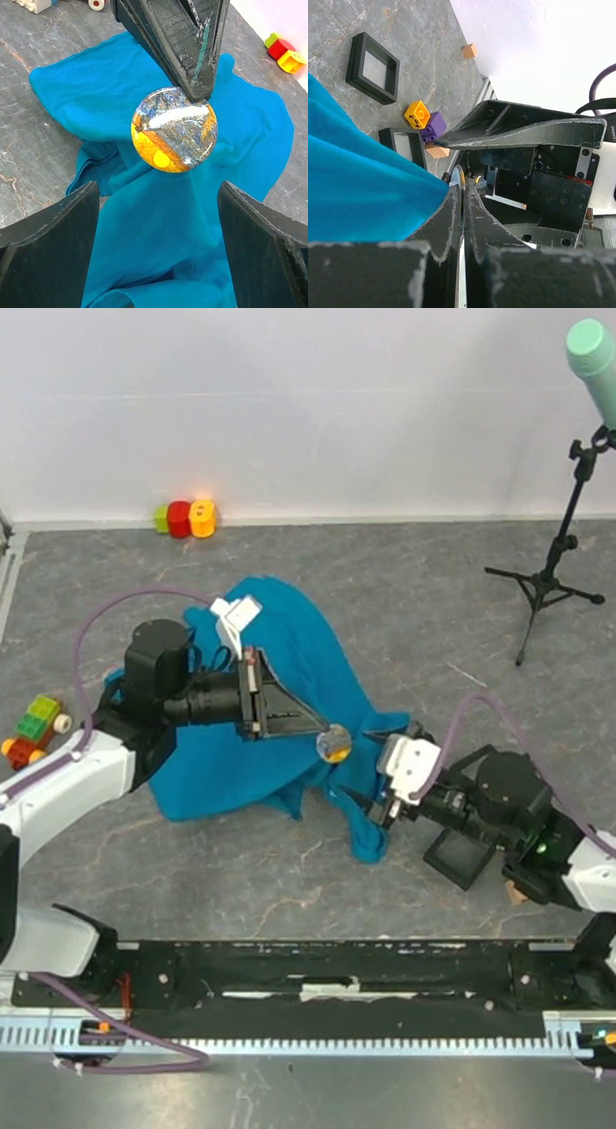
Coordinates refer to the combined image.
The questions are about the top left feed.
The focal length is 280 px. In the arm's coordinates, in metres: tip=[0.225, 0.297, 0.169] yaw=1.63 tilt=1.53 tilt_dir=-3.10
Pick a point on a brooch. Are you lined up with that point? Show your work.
Brooch: at (174, 130)
Where the gripper would land, going straight down: (158, 186)
Offset right in the picture ~ -0.002 m
Offset up in the picture ~ 0.013 m
Picture right, in the arm's axes = (cos(yaw), sin(yaw)) = (cos(1.63), sin(1.63)) = (-0.059, 0.998)
Picture up, in the arm's axes = (-sin(yaw), cos(yaw)) = (-0.998, -0.059)
Move = offset right * picture right + offset up * picture up = -0.002 * (-0.059, 0.998) + 0.013 * (-0.998, -0.059) = (-0.013, -0.003) m
Target = tip + move = (0.225, 0.297) + (-0.013, -0.003) = (0.212, 0.294) m
Length of the move = sqrt((-0.013)**2 + (-0.003)**2) = 0.013 m
Lined up (within 0.02 m)? 0.013 < 0.02, so yes
